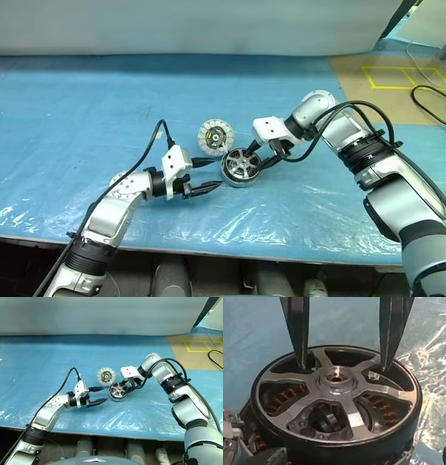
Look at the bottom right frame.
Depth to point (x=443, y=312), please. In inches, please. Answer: 14.3 inches
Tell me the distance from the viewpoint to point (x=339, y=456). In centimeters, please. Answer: 13.8 centimeters
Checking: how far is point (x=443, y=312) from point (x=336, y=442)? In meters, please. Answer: 0.271 meters
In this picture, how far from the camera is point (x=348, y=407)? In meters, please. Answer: 0.157 meters
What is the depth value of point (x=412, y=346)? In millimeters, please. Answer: 304 millimeters
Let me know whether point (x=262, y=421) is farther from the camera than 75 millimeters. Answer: yes
